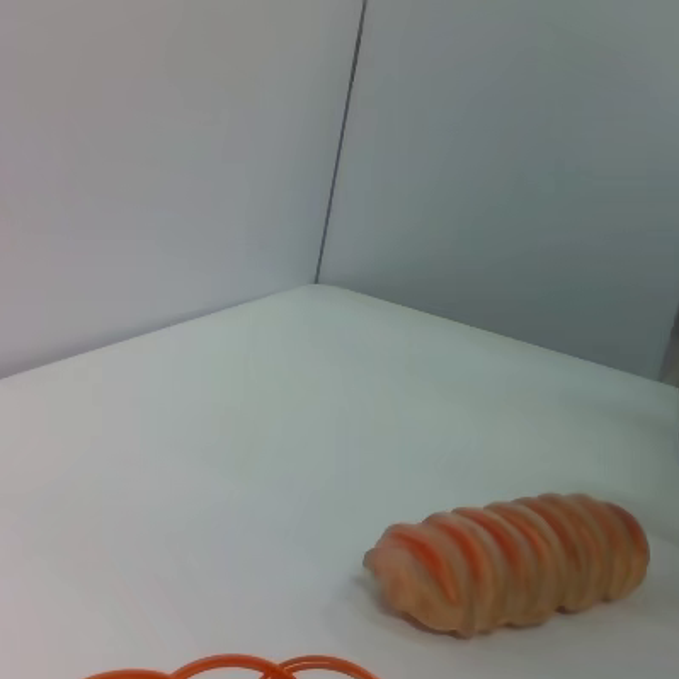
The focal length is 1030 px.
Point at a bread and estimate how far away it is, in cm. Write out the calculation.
Location: (468, 570)
Edges: (497, 505), (518, 626)
Span in pixels = √((518 − 497)² + (626 − 505)²) = 123 px
Actual span ≈ 5.4 cm
Depth = focal length × actual span / span in pixels = 1030 × 5.4 / 123 = 45.2 cm
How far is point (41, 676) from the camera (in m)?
0.353
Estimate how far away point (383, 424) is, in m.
0.628
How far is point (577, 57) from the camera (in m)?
0.824
